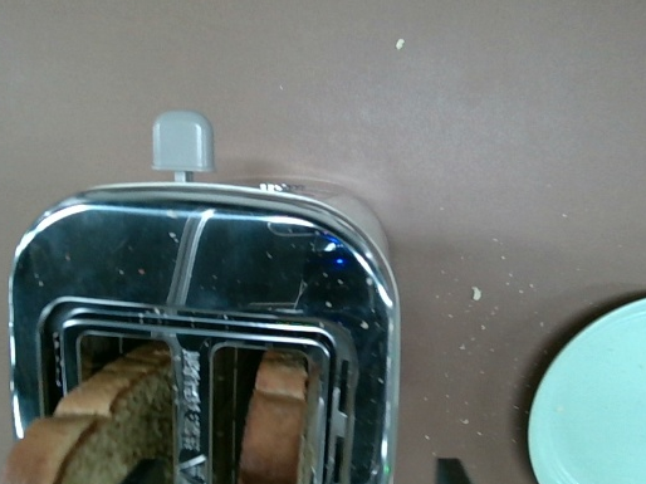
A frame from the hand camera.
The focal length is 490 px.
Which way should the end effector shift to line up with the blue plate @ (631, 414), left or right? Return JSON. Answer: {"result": "right"}
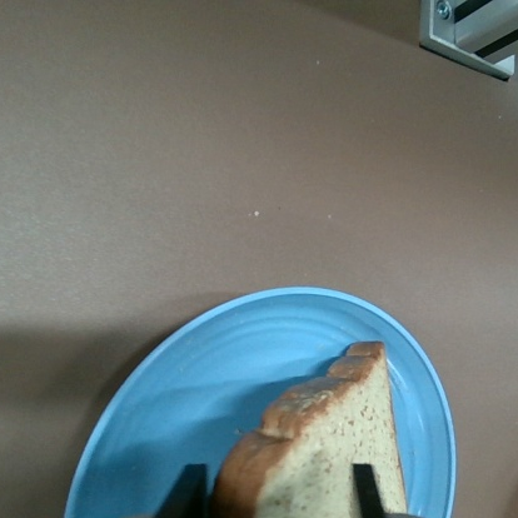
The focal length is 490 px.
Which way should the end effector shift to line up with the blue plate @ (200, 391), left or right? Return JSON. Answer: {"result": "left"}
